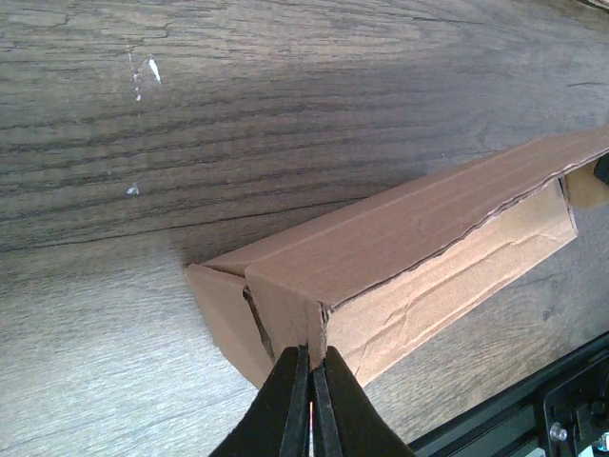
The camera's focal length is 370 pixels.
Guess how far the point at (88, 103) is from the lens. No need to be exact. 18 centimeters.
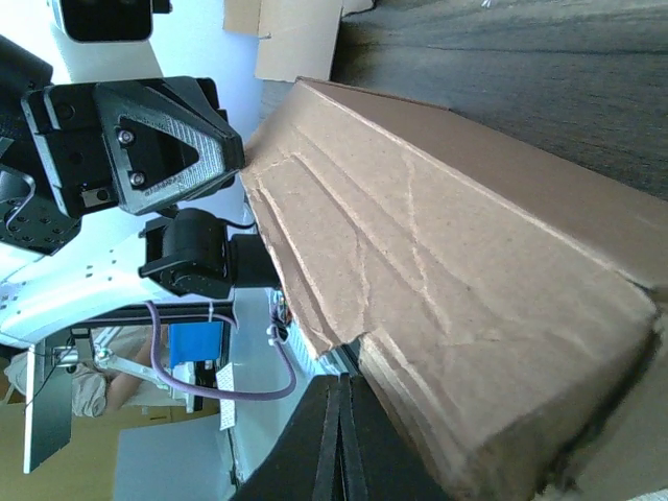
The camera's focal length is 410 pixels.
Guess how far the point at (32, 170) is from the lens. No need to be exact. 27 centimeters.
